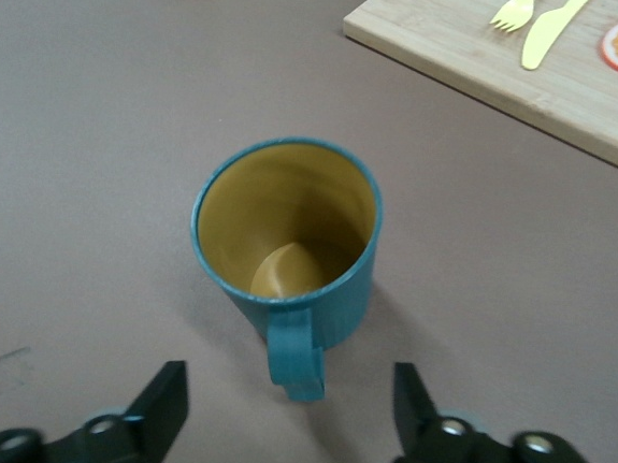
Let me know the depth of the cup at [290, 241]. Give it in millimetres. Answer in a sentence.
Answer: The cup at [290, 241] lies at roughly 271 mm from the camera.
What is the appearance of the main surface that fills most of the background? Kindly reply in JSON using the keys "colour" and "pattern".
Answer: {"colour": "brownish grey", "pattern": "plain"}
Judging by depth only, is point [69, 257] nearer to the viewer than point [223, 76]?
Answer: yes
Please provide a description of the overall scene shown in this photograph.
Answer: A blue mug with a yellow interior stands upright on a plain greyish surface, with its handle facing the camera. A light wooden board in the upper right holds a pale yellow fork and knife, along with part of a round item with a red edge. Two black gripper fingers are visible along the bottom of the view.
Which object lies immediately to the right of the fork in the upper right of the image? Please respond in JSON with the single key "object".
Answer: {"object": "knife"}
